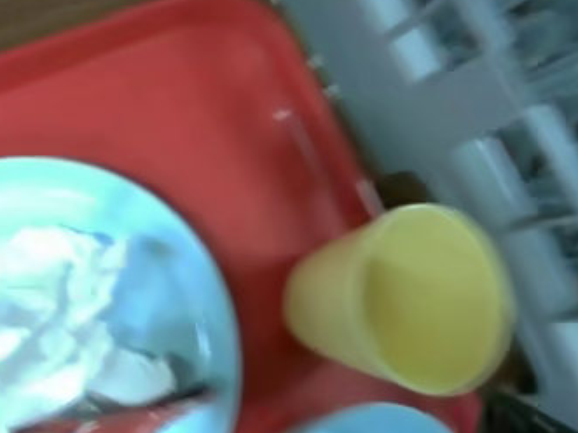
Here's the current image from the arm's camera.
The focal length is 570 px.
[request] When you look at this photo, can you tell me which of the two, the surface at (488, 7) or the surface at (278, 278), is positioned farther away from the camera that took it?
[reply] the surface at (278, 278)
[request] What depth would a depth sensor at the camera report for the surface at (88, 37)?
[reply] 266 mm
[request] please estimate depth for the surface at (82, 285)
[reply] 254 mm
